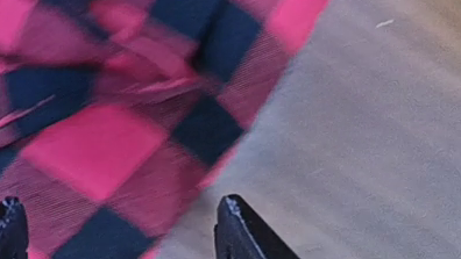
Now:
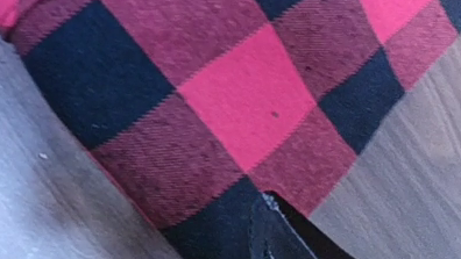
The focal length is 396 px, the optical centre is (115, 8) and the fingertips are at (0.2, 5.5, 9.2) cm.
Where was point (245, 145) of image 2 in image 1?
out of view
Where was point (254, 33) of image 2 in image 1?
out of view
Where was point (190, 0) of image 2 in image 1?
out of view
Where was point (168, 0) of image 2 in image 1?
out of view
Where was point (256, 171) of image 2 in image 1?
out of view
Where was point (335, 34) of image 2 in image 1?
[34, 211]
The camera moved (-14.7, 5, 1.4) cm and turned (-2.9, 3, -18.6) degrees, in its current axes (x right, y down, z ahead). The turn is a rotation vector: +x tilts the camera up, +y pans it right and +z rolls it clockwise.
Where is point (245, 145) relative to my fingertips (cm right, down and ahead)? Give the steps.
Same point in image 1: out of view, so can't triangulate
Depth by eye ≈ 12.5 cm
Right of the camera ≈ 4.4 cm
Down from the camera ≈ 4.7 cm
From the fingertips = (right, down, depth) - fingertips = (4.4, 4.7, 12.5) - (0.2, 5.5, 9.2) = (4.2, -0.8, 3.3) cm
Between the fingers? no
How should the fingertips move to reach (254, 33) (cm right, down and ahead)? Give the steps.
Same point in image 1: out of view, so can't triangulate
Depth by eye ≈ 13.0 cm
Right of the camera ≈ 4.8 cm
Down from the camera ≈ 0.9 cm
From the fingertips = (right, down, depth) - fingertips = (4.8, 0.9, 13.0) - (0.2, 5.5, 9.2) = (4.6, -4.6, 3.8) cm
Between the fingers? no
